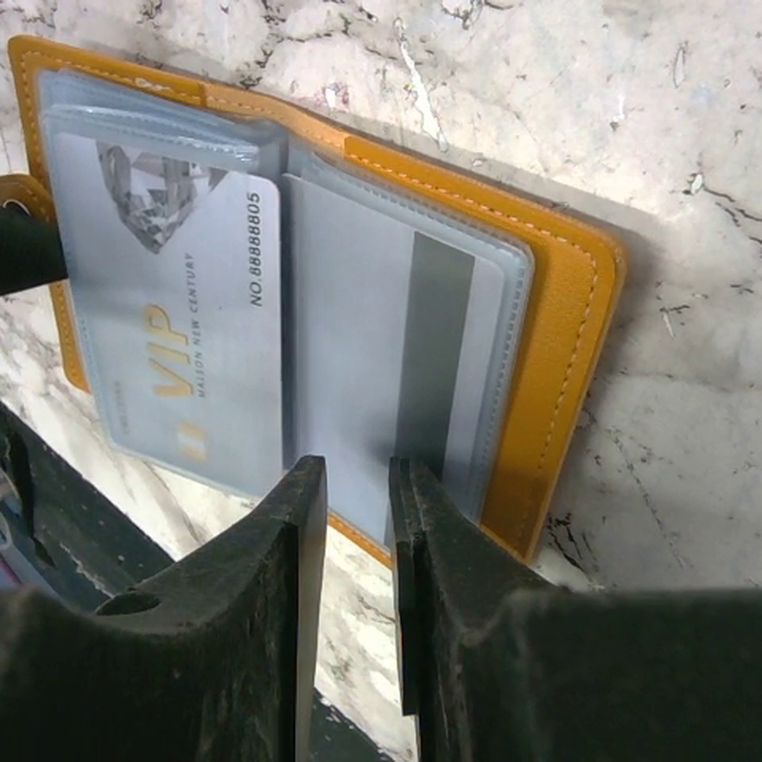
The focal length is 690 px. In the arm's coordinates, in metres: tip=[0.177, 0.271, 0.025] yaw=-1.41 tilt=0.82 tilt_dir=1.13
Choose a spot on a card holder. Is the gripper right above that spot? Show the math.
Card holder: at (548, 261)
Where the gripper would land: (381, 458)
Gap right in the picture ≈ 0.036 m
Gap up in the picture ≈ 0.051 m
Picture right, in the arm's axes = (cos(yaw), sin(yaw)) = (cos(-1.41), sin(-1.41)) = (0.160, -0.987)
Picture up, in the arm's axes = (-sin(yaw), cos(yaw)) = (0.987, 0.160)
Move = gap right × picture right + gap up × picture up = 0.036 × (0.160, -0.987) + 0.051 × (0.987, 0.160) = (0.056, -0.027) m
Goal = tip + move = (0.177, 0.271) + (0.056, -0.027) = (0.233, 0.244) m
Distance to move = √(0.056² + (-0.027)²) = 0.062 m
Lined up (within 0.02 m)? 0.062 ≥ 0.02, so no
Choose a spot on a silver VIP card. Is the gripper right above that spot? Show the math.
Silver VIP card: at (170, 221)
Where the gripper would land: (381, 458)
Gap right in the picture ≈ -0.041 m
Gap up in the picture ≈ 0.050 m
Picture right, in the arm's axes = (cos(yaw), sin(yaw)) = (cos(-1.41), sin(-1.41)) = (0.160, -0.987)
Picture up, in the arm's axes = (-sin(yaw), cos(yaw)) = (0.987, 0.160)
Move = gap right × picture right + gap up × picture up = -0.041 × (0.160, -0.987) + 0.050 × (0.987, 0.160) = (0.043, 0.048) m
Goal = tip + move = (0.177, 0.271) + (0.043, 0.048) = (0.220, 0.319) m
Distance to move = √(0.043² + 0.048²) = 0.064 m
Lined up (within 0.02 m)? 0.064 ≥ 0.02, so no
